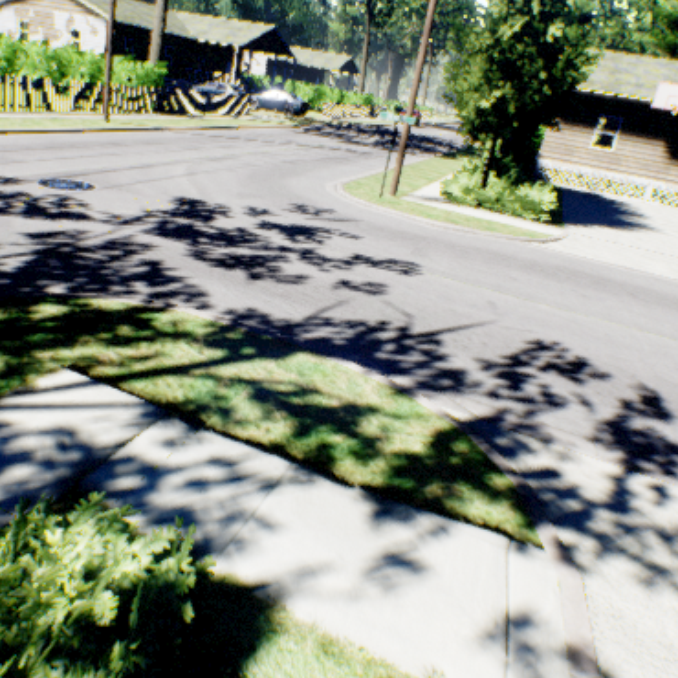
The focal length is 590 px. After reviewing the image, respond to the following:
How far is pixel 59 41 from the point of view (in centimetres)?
3977

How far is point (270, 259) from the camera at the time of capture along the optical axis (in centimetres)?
958

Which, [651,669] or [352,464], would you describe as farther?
[352,464]

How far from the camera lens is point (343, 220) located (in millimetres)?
13138

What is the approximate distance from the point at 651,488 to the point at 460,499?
1969 mm

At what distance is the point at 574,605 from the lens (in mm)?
3981

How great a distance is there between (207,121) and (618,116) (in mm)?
19347

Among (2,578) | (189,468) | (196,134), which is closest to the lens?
(2,578)

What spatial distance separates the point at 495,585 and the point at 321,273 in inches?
242

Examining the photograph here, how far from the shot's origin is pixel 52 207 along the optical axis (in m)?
9.95

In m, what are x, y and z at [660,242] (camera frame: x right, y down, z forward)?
(9.67, -3.00, 18.11)

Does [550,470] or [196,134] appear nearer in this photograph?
[550,470]

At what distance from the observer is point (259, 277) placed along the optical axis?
8.67 m

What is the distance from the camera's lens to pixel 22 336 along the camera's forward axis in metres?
5.61

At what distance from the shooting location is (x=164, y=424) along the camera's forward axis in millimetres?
4797

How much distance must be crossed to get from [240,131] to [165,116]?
3.65 meters

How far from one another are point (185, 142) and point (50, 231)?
43.1 feet

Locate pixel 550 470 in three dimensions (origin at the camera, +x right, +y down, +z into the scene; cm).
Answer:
(184, 112, 544)

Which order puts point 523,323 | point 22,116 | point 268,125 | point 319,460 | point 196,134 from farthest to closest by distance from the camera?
point 268,125 → point 196,134 → point 22,116 → point 523,323 → point 319,460

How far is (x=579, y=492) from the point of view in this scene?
5206 millimetres

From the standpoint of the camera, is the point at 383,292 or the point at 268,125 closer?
the point at 383,292

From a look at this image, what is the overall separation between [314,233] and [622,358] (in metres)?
5.95

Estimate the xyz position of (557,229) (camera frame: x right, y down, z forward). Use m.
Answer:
(6.07, -3.12, 16.51)
